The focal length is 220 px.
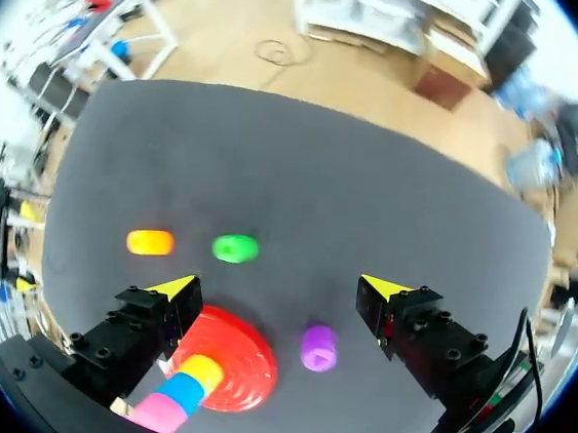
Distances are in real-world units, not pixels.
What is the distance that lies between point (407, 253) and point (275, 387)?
9.47 inches

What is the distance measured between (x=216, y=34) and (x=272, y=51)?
0.61 meters

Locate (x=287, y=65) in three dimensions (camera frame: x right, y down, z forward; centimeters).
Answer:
(-0.4, -91.2, 108.2)

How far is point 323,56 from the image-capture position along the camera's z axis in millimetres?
1065

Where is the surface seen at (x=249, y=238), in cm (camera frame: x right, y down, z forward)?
(-4.2, 2.4, 23.4)

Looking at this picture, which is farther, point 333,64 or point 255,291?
point 333,64

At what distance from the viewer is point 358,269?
22.9 centimetres

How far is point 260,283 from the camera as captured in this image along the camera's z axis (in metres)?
0.24

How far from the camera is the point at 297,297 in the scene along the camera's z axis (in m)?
0.23

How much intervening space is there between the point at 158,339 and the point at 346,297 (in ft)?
0.68

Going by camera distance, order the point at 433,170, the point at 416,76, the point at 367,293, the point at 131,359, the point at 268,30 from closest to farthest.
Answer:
the point at 131,359 < the point at 367,293 < the point at 433,170 < the point at 416,76 < the point at 268,30

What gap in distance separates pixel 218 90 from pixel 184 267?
0.834 ft

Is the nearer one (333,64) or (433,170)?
(433,170)

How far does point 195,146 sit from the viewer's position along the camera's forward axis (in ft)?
0.87

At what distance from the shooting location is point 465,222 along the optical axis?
0.22m

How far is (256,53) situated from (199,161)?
51.64 inches

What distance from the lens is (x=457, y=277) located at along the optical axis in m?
0.21

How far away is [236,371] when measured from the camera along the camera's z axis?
0.21 meters

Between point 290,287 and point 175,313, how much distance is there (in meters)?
0.17

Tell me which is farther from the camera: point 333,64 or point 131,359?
point 333,64

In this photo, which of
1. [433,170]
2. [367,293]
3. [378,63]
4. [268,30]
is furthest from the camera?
[268,30]

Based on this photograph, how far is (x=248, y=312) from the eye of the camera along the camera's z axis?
0.781ft

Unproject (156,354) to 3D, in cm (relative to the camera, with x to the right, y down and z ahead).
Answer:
(-4.7, 5.1, 5.6)
